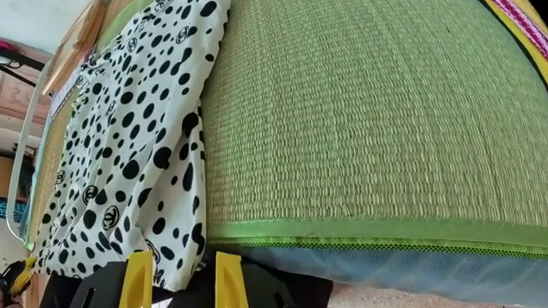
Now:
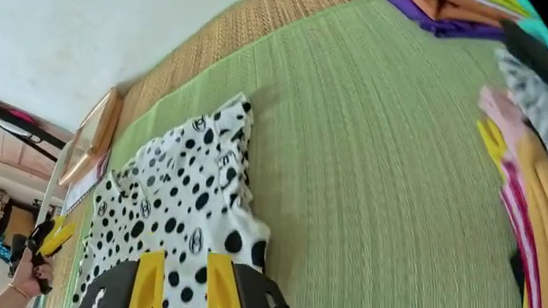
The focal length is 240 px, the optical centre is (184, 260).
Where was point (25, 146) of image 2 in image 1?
[3, 79]
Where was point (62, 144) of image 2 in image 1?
[42, 65]
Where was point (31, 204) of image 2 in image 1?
[10, 149]
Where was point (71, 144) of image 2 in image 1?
[51, 62]
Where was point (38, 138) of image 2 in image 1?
[17, 63]
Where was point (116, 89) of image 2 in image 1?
out of view
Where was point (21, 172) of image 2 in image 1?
out of view
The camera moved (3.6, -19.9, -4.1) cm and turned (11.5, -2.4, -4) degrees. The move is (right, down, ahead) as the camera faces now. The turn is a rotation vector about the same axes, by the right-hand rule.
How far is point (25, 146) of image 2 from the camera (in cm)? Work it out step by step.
Match in image 1: (3, 79)
Lens distortion: too large to triangulate
Estimated depth ~ 124.7 cm
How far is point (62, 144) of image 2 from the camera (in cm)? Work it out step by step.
Match in image 1: (42, 65)
Lens distortion: too large to triangulate
Estimated depth ~ 104.5 cm
